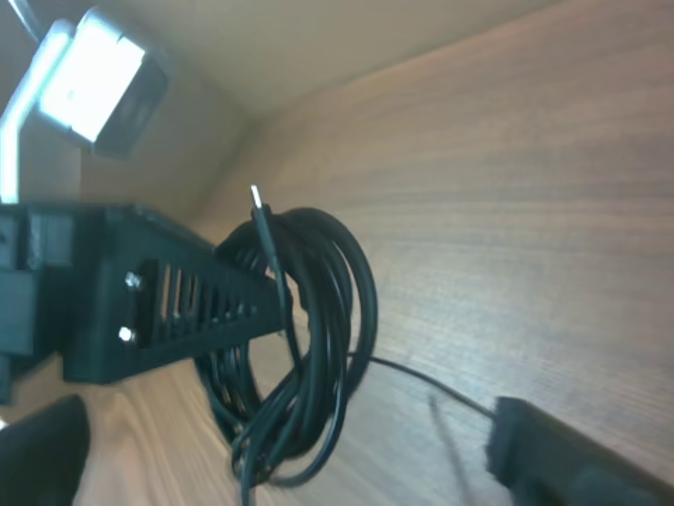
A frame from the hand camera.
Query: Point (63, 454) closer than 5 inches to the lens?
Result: yes
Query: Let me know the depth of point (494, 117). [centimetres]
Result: approximately 42.9 centimetres
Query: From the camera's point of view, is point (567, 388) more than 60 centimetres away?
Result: no
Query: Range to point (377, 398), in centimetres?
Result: approximately 34.5 centimetres
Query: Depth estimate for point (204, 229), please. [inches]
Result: approximately 32.5 inches
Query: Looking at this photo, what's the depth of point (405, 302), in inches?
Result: approximately 14.9 inches
